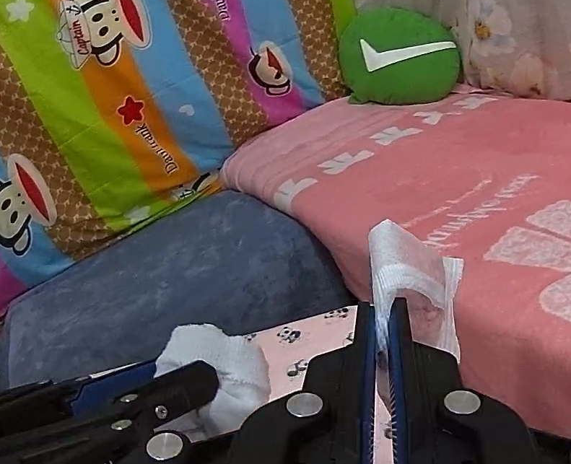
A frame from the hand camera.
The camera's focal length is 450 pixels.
Q1. For this photo, is the point at (453, 73) or the point at (409, 446) closer to the camera?
A1. point at (409, 446)

Q2. Between the point at (409, 446) and the point at (419, 412), what's the distance (cm)? Just the number.
A2. 0.9

Q3. I want to know how far the point at (242, 230) is from the camera. [cm] Just the number.
A3. 93.6

Q4. How far does the point at (318, 29) lie from the point of view of this shot (cm)? Just the number.
A4. 116.6

